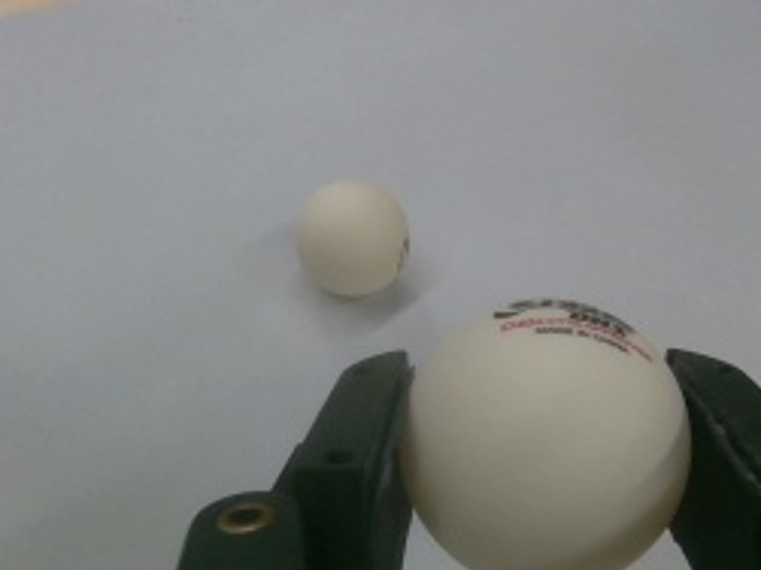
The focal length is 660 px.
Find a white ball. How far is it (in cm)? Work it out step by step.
Location: (547, 441)
Endpoints: (409, 421), (687, 468)
Apparent span = √((687 − 409)² + (468 − 421)²) = 282 px
Real span ≈ 3.3 cm
Distance from the camera = focal length × real span / apparent span = 660 × 3.3 / 282 = 7.7 cm
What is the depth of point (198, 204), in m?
0.256
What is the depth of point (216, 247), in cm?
24.5
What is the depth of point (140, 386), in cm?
20.9
